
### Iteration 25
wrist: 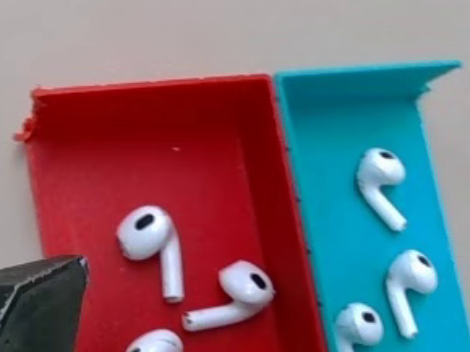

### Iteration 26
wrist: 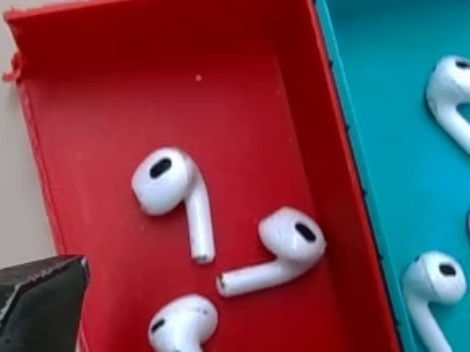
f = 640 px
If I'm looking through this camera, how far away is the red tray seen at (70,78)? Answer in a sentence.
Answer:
Seen from the camera, the red tray seen at (70,78) lies at a depth of 0.173 metres.
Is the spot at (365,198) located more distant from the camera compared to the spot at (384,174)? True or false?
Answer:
false
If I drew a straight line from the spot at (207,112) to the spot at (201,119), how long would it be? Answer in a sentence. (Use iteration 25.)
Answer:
The estimated distance from the spot at (201,119) to the spot at (207,112) is 0.004 metres.
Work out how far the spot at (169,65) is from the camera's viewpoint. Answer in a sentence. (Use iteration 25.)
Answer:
The spot at (169,65) is at a depth of 0.227 metres.
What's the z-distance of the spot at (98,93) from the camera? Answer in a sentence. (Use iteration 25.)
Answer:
The photo places the spot at (98,93) at a depth of 0.182 metres.
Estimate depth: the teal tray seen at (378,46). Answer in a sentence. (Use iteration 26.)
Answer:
Looking through the camera, the teal tray seen at (378,46) is about 0.192 metres away.
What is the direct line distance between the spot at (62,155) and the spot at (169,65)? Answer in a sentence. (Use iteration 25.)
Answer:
Measured point to point, the spot at (62,155) and the spot at (169,65) are 0.050 metres apart.
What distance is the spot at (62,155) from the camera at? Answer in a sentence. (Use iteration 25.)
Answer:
Looking through the camera, the spot at (62,155) is about 0.205 metres away.
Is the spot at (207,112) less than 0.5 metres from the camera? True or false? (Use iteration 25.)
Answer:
true
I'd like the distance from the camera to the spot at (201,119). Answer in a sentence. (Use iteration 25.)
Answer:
Along the camera's viewing axis, the spot at (201,119) is 0.217 metres out.
